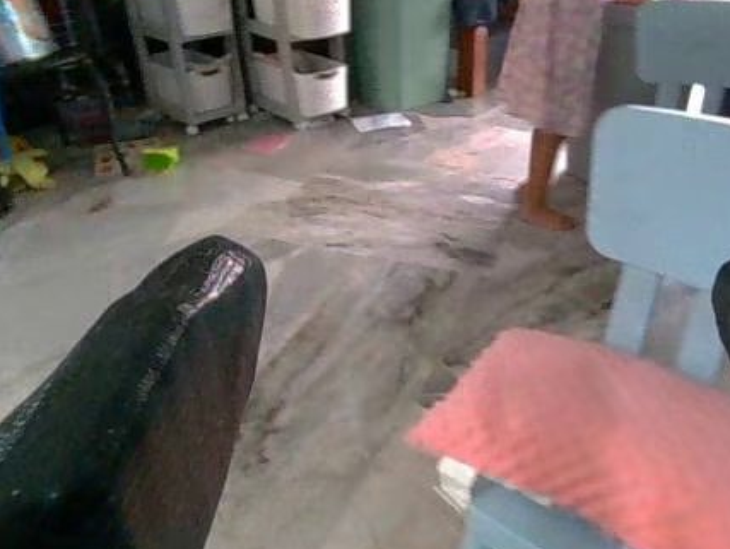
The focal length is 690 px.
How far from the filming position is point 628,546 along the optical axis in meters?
0.65

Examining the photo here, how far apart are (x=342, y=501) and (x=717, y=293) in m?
1.09

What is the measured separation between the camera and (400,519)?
3.576 feet

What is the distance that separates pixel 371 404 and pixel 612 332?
0.56 meters

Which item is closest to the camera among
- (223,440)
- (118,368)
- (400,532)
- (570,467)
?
(118,368)

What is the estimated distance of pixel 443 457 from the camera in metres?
0.77

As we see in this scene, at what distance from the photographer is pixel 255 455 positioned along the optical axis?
1222 mm

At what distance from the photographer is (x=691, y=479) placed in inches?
25.56

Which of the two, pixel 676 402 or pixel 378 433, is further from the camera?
pixel 378 433

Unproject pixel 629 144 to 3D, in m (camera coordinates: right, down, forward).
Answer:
(0.305, -0.149, 0.773)

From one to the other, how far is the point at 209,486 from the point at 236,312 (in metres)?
0.02

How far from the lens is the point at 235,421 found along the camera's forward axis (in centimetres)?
9.8

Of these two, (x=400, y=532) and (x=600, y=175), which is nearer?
(x=600, y=175)

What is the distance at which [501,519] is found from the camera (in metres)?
0.73

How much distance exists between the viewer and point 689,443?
2.240 ft

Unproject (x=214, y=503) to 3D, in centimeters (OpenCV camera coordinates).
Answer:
(-1.8, 2.8, 9.2)

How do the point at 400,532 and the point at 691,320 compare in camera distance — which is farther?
the point at 400,532

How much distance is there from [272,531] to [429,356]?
46.7 centimetres

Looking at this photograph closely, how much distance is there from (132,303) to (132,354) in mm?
12

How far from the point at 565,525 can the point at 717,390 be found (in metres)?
0.24

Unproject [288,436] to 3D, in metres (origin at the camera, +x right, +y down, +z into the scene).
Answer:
(-0.129, 0.279, 1.250)

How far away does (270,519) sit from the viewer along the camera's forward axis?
1110 mm

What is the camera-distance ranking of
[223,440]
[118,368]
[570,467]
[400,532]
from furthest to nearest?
1. [400,532]
2. [570,467]
3. [223,440]
4. [118,368]
